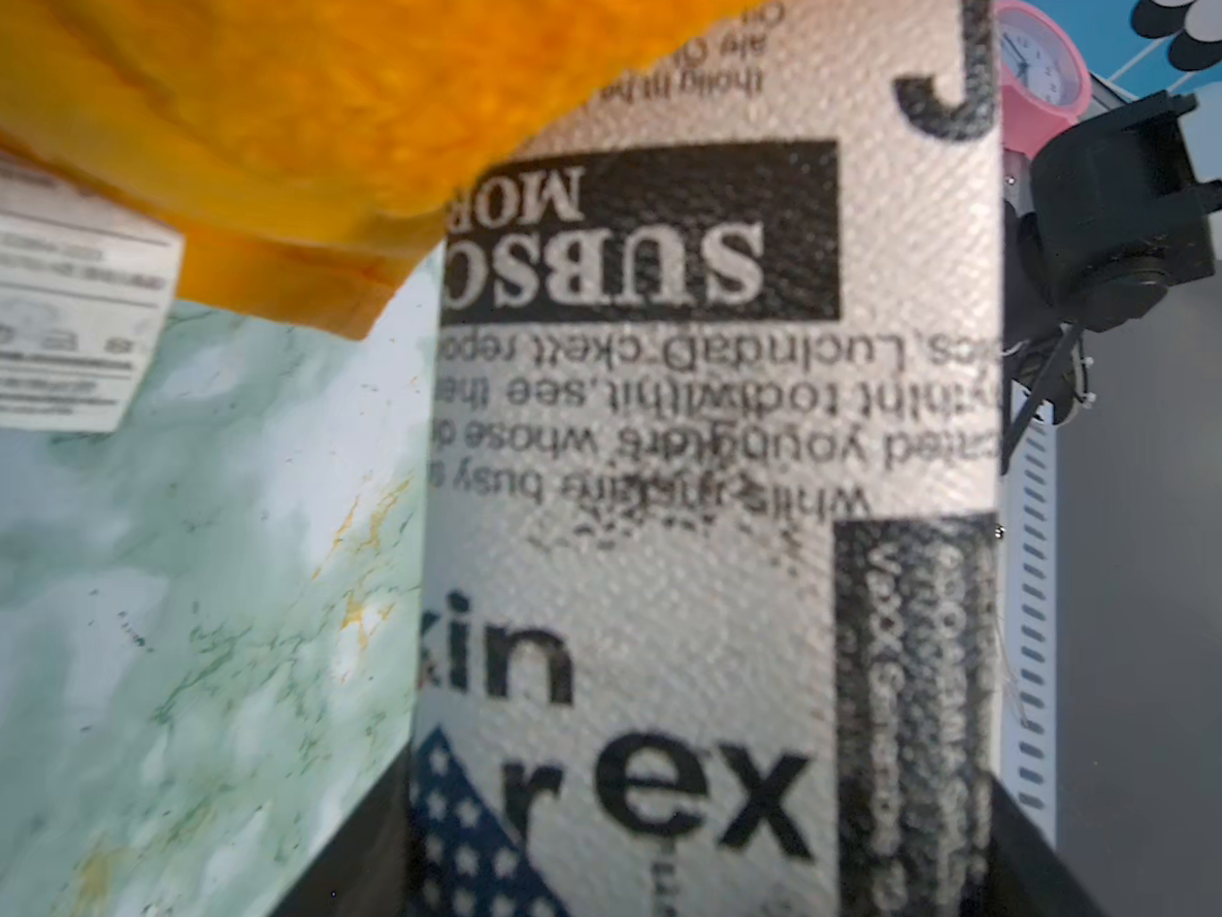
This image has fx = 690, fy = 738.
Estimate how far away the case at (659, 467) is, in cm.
6.8
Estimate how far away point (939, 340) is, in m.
0.064
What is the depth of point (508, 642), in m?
0.067
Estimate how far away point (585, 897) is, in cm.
6.6
